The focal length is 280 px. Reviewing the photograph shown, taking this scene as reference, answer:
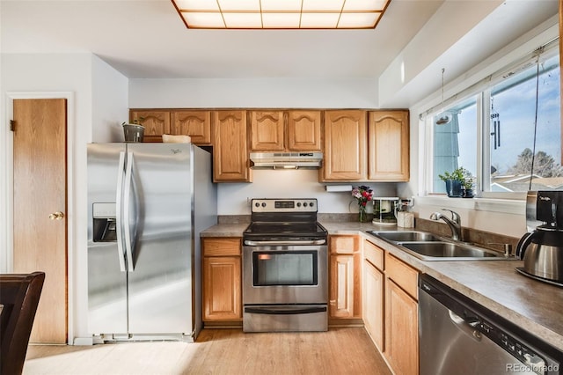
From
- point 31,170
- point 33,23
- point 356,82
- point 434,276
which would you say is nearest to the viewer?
point 434,276

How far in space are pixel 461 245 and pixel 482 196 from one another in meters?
0.39

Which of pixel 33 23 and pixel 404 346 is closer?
pixel 404 346

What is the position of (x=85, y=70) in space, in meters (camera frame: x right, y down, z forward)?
(-1.67, -0.99, 2.37)

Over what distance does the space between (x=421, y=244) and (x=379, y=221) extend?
902 millimetres

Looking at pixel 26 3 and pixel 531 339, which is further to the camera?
pixel 26 3

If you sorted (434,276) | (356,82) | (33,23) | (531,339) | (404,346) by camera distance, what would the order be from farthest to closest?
(356,82) > (33,23) > (404,346) > (434,276) > (531,339)

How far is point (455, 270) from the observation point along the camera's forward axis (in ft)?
4.18

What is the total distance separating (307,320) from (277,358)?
45 centimetres

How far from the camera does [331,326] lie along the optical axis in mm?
2574

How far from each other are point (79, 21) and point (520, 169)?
9.88ft

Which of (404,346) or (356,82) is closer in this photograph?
(404,346)

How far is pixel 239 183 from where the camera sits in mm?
3172

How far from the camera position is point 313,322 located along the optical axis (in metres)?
2.47

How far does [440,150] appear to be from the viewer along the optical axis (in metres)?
2.57

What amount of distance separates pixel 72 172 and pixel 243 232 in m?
1.52

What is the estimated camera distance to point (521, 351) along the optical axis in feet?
2.71

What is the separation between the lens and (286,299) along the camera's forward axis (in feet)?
8.09

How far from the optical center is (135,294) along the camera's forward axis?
2.29 m

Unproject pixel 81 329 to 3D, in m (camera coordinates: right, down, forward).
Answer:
(-1.68, 1.19, 2.34)

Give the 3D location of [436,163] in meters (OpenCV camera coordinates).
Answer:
(1.46, -0.23, 2.62)

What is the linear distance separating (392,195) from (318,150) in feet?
3.57

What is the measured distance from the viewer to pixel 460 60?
70.6 inches
